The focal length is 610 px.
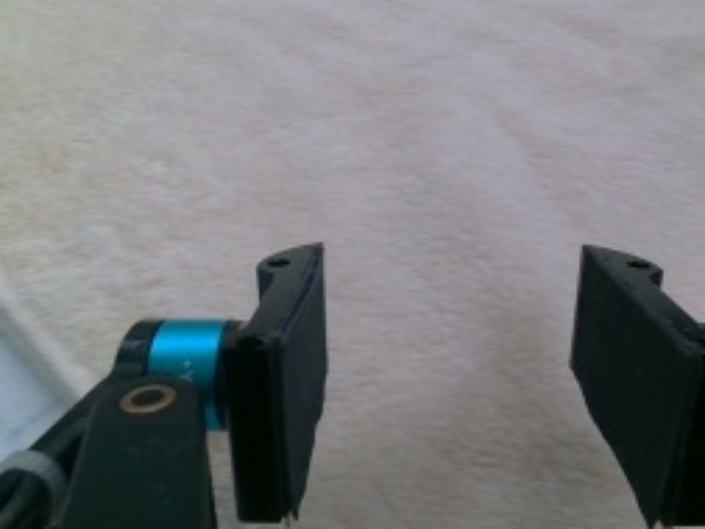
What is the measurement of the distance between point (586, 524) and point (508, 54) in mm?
160

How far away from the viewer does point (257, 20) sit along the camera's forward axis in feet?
0.72

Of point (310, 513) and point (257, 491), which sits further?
point (310, 513)

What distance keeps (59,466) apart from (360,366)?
74mm

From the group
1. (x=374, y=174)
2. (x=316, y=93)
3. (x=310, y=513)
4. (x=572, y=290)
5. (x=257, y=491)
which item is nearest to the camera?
(x=257, y=491)

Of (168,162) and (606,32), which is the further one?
(606,32)

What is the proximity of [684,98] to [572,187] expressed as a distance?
70 millimetres

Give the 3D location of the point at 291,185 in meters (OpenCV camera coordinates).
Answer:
(-0.016, -0.021, 0.165)

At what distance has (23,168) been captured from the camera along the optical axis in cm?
17.2

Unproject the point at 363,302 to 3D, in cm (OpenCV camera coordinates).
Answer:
(0.3, 0.9, 14.4)

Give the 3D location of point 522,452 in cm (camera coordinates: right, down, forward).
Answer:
(3.5, 3.9, 12.2)

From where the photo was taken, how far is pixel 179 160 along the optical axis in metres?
0.17

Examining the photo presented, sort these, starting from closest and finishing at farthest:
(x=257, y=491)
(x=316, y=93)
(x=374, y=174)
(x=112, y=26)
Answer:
(x=257, y=491) → (x=374, y=174) → (x=316, y=93) → (x=112, y=26)

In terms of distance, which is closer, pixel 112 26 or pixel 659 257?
pixel 659 257

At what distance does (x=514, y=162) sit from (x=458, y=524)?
105 millimetres

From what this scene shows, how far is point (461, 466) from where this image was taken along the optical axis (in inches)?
4.74

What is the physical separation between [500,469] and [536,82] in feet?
0.45

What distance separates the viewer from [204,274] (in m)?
0.15

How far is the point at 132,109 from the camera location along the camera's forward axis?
0.19m

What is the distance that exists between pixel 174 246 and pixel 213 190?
21mm

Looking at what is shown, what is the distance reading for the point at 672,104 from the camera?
0.20 metres

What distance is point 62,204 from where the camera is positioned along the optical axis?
0.16 metres

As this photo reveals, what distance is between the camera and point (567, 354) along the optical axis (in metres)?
0.14
